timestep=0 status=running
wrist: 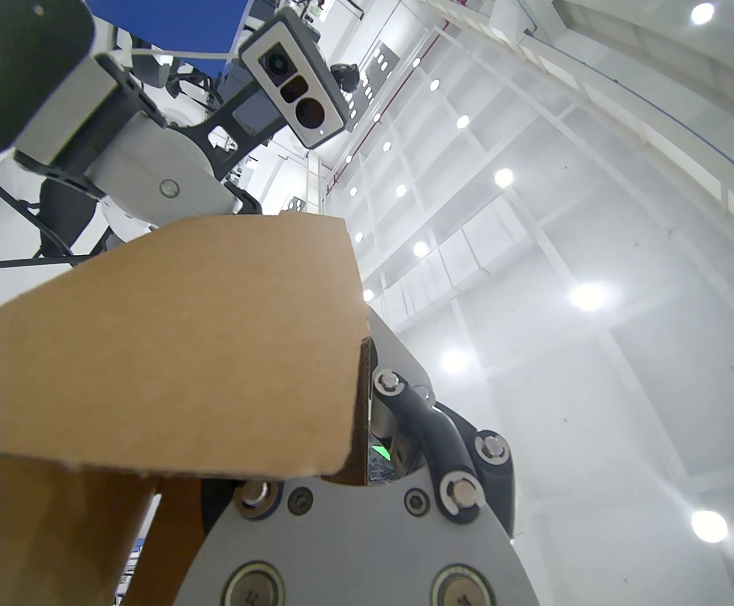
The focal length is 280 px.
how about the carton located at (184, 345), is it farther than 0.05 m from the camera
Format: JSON {"value": true}
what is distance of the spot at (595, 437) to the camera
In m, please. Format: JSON {"value_m": 2.85}
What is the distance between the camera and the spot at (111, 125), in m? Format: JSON {"value_m": 0.10}
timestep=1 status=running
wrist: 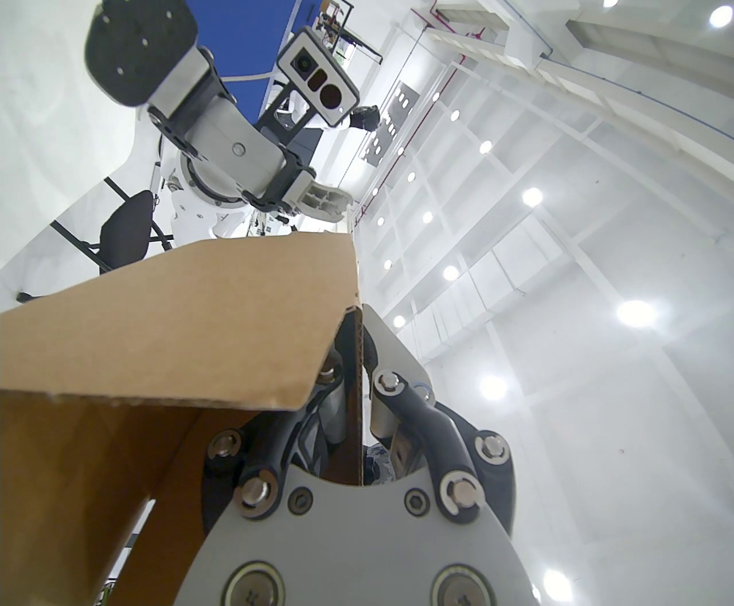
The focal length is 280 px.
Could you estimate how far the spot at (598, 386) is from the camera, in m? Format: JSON {"value_m": 3.14}
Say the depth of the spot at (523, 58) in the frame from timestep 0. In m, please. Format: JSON {"value_m": 4.64}
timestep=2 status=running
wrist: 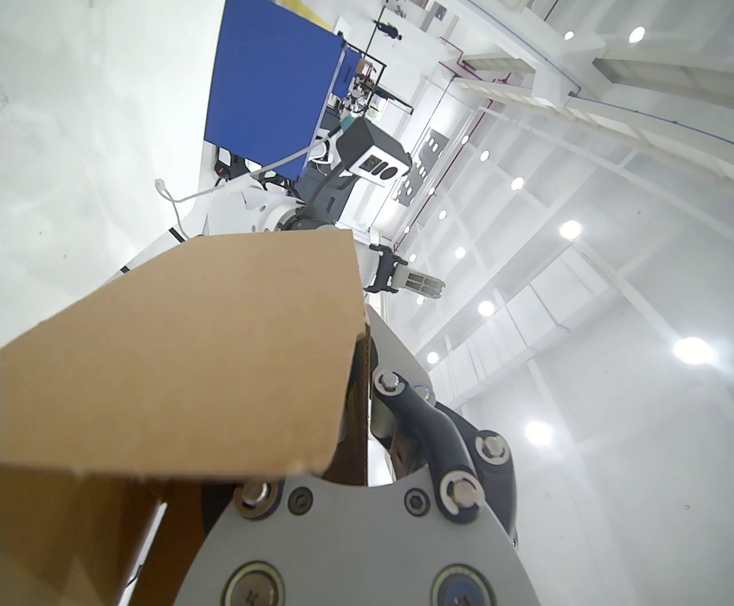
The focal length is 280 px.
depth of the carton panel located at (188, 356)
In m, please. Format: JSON {"value_m": 0.07}
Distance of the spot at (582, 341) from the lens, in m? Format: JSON {"value_m": 3.73}
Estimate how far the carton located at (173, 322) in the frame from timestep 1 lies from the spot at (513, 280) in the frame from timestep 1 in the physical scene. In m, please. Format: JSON {"value_m": 4.99}
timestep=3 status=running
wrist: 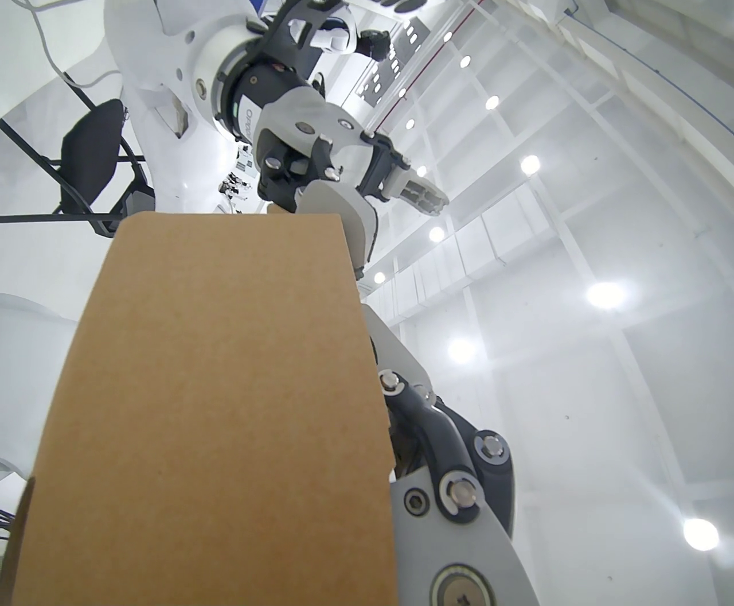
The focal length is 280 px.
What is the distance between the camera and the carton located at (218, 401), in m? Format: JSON {"value_m": 0.06}
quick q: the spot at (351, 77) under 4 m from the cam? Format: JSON {"value": false}
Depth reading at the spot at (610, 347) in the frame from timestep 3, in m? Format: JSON {"value_m": 3.06}
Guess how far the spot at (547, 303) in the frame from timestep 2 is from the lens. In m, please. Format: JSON {"value_m": 4.24}
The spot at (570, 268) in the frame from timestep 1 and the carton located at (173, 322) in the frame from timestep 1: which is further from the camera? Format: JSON {"value": "spot at (570, 268) in the frame from timestep 1"}
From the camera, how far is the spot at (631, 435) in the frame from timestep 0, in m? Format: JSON {"value_m": 2.60}
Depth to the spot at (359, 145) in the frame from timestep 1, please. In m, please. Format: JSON {"value_m": 7.75}
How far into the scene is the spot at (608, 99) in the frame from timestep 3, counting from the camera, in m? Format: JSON {"value_m": 3.65}
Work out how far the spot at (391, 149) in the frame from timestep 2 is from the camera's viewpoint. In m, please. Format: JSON {"value_m": 0.23}
